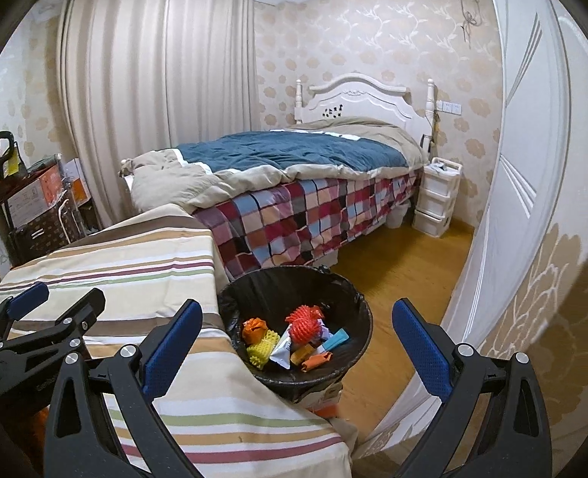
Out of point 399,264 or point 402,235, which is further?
point 402,235

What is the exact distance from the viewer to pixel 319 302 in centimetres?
48.2

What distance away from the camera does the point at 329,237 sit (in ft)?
3.29

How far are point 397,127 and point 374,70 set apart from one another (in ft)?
2.28

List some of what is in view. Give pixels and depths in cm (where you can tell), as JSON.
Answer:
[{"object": "black-lined trash bin", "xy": [259, 291], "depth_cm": 45.4}, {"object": "striped table", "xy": [145, 264], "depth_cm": 36.4}, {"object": "white wrapper", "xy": [282, 347], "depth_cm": 39.1}, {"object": "red spiky ball", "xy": [303, 327], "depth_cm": 39.8}, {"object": "floor", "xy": [403, 257], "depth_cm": 141.3}, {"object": "white door", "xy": [517, 181]}]

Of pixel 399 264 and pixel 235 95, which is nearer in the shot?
pixel 399 264

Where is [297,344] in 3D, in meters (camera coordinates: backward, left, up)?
(-0.398, -0.006, -0.193)

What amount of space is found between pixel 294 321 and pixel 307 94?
8.618 ft

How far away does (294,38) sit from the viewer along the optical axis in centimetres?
202.4

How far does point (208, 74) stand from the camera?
1.76 m

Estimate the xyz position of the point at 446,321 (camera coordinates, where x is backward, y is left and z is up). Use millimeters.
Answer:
(-694, -564, -309)

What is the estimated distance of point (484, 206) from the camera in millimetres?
1468

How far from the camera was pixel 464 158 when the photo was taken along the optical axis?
1461mm

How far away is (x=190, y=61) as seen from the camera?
61.07 inches

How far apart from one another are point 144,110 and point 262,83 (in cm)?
139.7

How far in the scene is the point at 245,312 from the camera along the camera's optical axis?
1.409ft

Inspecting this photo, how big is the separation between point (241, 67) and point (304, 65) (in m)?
0.73

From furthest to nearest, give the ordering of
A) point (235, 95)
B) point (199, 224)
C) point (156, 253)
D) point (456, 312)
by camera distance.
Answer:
point (235, 95)
point (456, 312)
point (199, 224)
point (156, 253)
